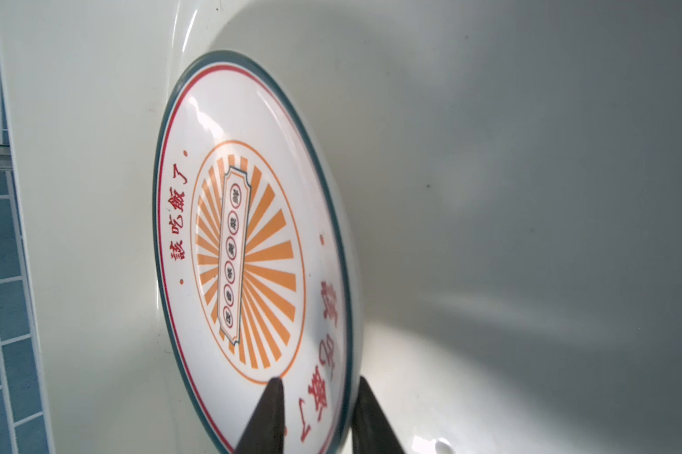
lateral gap from the jaws to the top plate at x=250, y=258:
1.0 in to the left.
gripper advance to level with the top plate:
2.1 in.
